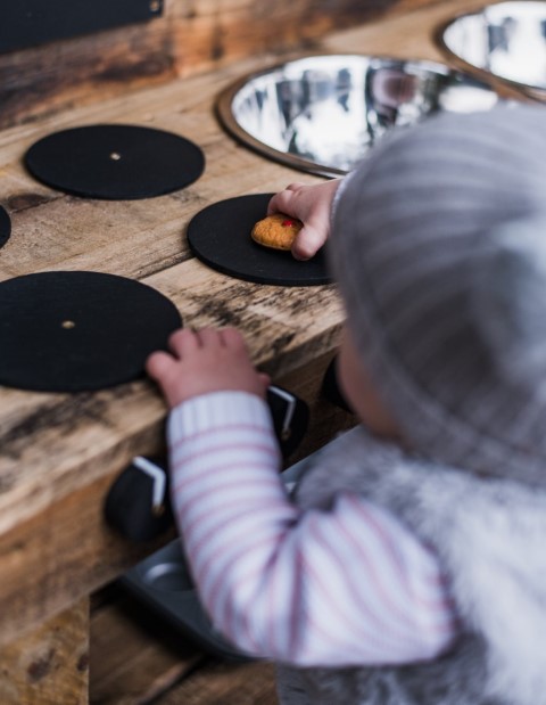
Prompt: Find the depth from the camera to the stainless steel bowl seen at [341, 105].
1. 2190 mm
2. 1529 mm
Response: 2. 1529 mm

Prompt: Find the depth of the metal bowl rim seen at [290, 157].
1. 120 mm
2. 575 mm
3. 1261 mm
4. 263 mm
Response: 3. 1261 mm

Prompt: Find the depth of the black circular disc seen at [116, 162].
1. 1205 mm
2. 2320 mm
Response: 1. 1205 mm

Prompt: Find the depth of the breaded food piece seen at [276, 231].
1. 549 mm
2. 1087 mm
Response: 2. 1087 mm

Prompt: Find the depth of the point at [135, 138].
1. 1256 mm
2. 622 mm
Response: 1. 1256 mm

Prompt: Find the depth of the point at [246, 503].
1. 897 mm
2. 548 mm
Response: 1. 897 mm

